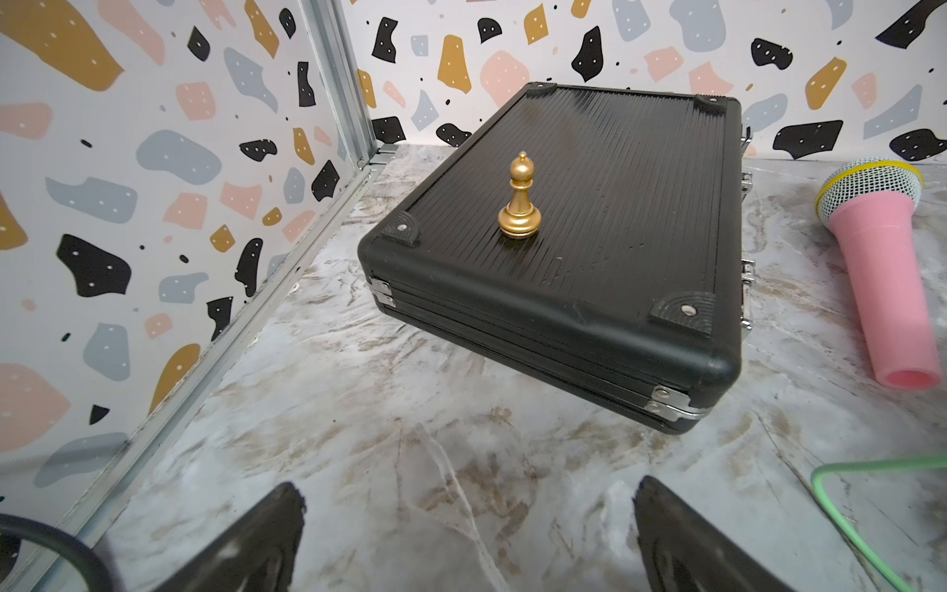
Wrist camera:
The width across the black case at (564,230) works out to 205 mm.
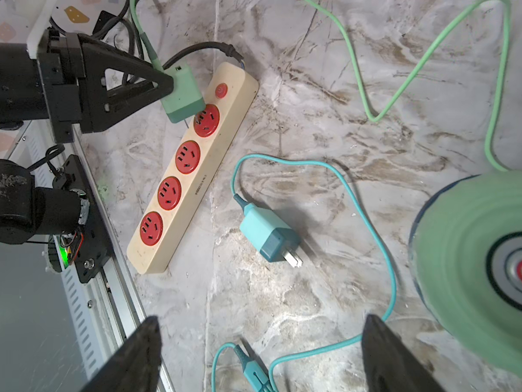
The width across the single cream power strip at (144,258) works out to 52 mm.
